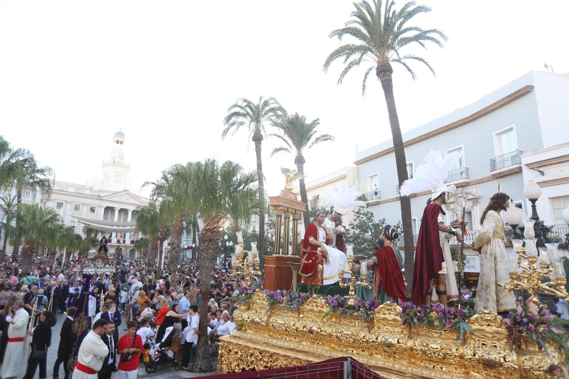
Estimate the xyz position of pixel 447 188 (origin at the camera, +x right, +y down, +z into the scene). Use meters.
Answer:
(2.44, -0.02, 5.12)

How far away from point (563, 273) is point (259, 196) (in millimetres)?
9042

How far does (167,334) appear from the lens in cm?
953

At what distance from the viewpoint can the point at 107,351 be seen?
6086 millimetres

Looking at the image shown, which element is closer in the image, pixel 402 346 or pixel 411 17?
pixel 402 346

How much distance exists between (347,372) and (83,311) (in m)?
7.25

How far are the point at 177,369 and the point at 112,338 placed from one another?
2525mm

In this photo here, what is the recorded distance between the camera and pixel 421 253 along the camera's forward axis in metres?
5.02

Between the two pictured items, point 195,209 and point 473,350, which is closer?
point 473,350

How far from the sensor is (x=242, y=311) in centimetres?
661

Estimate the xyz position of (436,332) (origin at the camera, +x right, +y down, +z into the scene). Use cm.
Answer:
(192, 180, 431)

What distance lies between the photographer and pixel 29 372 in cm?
755

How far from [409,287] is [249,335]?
8740mm

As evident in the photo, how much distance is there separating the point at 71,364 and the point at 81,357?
2.38 meters

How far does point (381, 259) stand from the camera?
5660 mm

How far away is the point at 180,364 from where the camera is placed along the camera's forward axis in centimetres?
942

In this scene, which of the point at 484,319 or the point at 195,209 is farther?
the point at 195,209

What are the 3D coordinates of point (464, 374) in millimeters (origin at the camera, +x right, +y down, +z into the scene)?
(2094, 2153, 3979)

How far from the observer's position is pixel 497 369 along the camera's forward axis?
3801 mm

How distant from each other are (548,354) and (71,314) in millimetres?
8814

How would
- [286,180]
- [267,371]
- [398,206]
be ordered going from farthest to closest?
[398,206], [286,180], [267,371]

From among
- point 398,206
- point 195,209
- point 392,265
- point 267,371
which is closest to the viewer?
point 267,371

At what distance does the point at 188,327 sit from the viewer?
9.40m
